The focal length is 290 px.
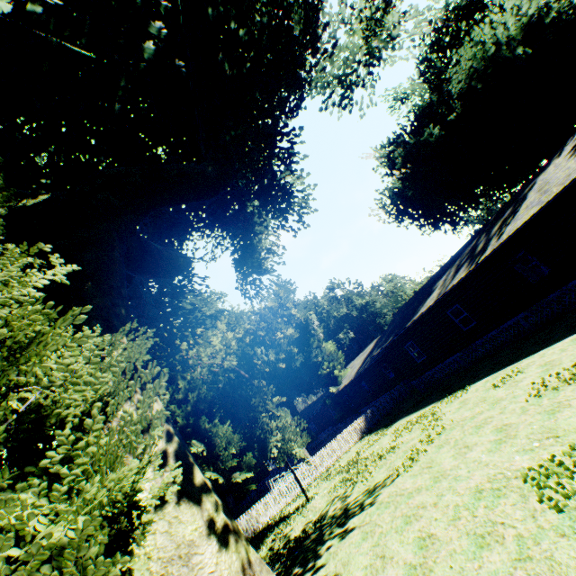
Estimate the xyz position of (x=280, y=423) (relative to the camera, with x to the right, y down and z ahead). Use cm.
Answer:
(-44, 786, 1670)

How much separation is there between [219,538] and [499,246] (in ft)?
55.8

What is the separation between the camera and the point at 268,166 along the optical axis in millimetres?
20797

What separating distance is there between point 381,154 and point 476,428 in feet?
115

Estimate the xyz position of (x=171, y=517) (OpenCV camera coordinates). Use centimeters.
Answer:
(-209, 411, 517)

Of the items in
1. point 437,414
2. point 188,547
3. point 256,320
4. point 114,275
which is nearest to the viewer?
point 188,547

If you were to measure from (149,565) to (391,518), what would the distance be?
19.5 ft

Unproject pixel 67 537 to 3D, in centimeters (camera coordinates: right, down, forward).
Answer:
(-169, 191, 221)

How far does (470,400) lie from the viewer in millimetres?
12352

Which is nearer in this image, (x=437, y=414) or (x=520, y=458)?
(x=520, y=458)

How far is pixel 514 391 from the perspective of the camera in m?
9.78

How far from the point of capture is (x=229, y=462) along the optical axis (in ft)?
95.5

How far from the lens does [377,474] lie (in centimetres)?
1226

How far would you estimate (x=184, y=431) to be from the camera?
31500 mm

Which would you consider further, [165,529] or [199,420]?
[199,420]

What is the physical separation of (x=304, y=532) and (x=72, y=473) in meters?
13.2

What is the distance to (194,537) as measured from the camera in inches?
201

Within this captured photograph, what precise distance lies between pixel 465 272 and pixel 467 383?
6236 millimetres

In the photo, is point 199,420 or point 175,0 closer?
point 175,0

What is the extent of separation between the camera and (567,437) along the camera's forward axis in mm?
5613

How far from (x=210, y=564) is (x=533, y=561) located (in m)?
4.82

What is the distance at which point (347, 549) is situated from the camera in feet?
25.2

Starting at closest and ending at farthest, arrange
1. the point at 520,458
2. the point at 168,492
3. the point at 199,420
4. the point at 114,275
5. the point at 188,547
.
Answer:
the point at 168,492, the point at 188,547, the point at 520,458, the point at 114,275, the point at 199,420
